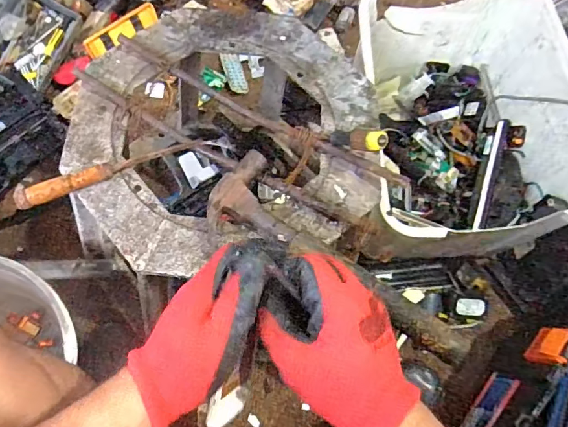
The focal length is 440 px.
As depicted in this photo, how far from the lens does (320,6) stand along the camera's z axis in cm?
102.2

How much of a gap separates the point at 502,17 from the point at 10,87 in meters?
0.93

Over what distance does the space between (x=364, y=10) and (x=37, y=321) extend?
765 mm

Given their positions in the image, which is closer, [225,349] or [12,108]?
[225,349]

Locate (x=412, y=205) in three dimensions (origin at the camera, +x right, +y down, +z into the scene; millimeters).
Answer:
(222, -16, 835)

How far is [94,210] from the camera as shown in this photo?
1.616ft

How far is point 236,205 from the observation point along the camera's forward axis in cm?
49.4

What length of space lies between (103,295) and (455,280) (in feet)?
2.09

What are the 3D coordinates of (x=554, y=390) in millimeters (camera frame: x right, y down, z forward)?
(340, 226, 638)

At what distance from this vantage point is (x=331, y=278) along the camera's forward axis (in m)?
0.33

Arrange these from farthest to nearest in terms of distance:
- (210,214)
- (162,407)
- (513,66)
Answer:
(513,66)
(210,214)
(162,407)

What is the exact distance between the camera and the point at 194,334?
0.30 m

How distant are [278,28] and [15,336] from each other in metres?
0.65

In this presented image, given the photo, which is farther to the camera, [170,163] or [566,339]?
[170,163]

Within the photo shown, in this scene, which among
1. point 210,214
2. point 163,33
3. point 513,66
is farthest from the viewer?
point 513,66

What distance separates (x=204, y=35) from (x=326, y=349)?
1.541 ft

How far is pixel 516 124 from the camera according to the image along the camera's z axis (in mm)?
824

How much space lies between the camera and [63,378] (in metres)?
0.41

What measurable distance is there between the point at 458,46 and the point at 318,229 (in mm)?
576

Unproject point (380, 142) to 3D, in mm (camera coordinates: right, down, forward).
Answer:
(100, -77, 498)

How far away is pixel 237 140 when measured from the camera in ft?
2.88

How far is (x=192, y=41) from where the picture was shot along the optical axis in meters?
0.60
